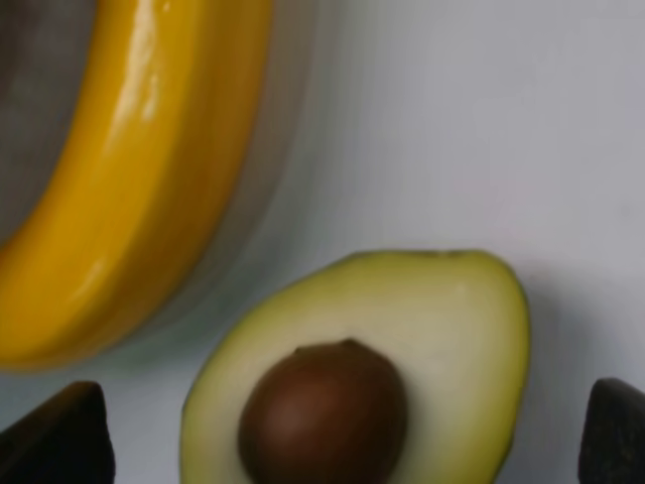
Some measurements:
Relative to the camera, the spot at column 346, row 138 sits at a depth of 16.7 centimeters.
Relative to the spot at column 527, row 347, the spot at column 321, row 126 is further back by 2.7 centimeters.
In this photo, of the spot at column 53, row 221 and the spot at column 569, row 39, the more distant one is the spot at column 569, row 39.
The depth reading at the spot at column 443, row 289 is 14.3 centimeters.
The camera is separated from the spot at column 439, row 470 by 14.5 centimeters.
